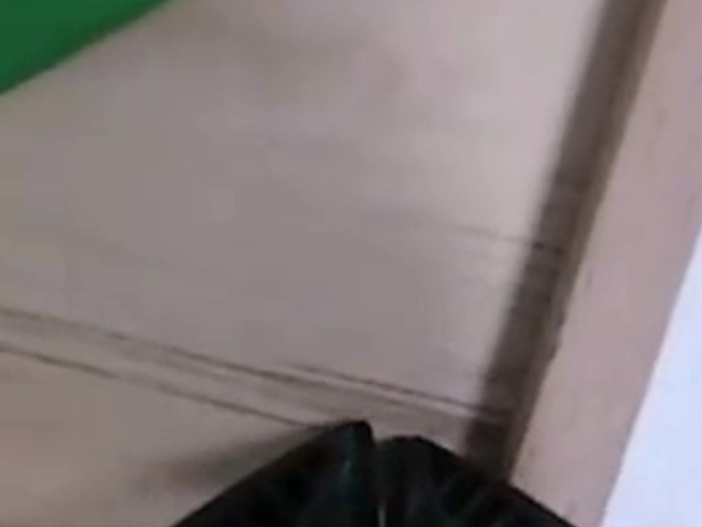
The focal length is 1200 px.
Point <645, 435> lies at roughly 131mm from the camera.
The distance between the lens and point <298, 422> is 128mm.
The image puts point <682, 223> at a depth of 120mm.
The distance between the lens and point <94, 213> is 121mm.
